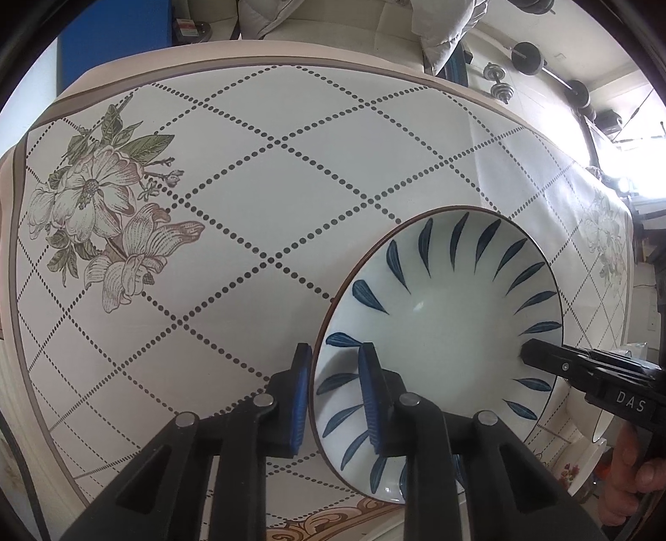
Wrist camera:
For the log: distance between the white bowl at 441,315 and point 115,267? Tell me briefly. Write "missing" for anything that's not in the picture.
Just about 197mm.
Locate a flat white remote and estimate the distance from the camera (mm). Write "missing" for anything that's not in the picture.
missing
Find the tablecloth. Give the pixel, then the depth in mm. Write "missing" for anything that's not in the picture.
229,197, 127mm
